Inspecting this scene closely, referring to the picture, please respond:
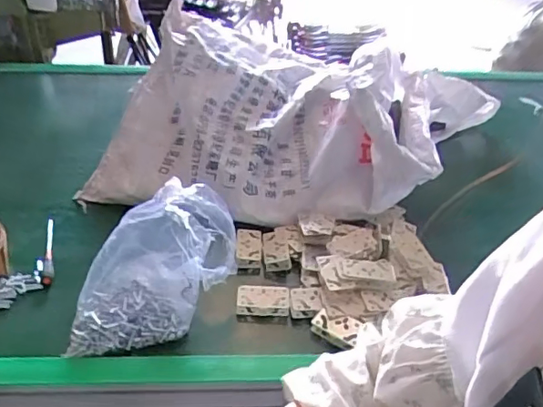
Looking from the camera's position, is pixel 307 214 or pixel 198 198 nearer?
pixel 198 198

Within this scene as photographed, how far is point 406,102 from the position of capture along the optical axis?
1.222 meters

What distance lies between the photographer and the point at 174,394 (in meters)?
0.724

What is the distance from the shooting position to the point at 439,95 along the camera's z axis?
1.273 metres

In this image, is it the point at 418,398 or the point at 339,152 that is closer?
the point at 418,398

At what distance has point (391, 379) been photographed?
14.92 inches

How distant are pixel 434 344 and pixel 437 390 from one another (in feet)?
0.094

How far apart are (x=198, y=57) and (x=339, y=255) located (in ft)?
1.725

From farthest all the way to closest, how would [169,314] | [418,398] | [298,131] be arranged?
[298,131] → [169,314] → [418,398]

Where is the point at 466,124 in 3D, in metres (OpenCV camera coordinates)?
(0.474, -0.193, 1.332)

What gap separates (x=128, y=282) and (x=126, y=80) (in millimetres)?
1005

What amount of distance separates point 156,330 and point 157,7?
1960mm

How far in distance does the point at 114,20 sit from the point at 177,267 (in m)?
1.589

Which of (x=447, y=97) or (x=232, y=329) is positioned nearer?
(x=232, y=329)

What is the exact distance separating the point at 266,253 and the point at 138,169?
306mm

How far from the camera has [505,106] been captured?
1.390 m

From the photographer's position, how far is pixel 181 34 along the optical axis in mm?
1134

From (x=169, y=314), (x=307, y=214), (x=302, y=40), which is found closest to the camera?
(x=169, y=314)

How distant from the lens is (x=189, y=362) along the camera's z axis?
2.369 feet

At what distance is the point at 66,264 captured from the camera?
0.869 meters

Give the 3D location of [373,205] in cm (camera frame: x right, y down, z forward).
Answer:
(18.5, 0.3, 99.3)

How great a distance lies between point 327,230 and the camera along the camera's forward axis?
924mm

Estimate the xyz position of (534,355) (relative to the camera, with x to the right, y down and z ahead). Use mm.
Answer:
(124, 72, 258)
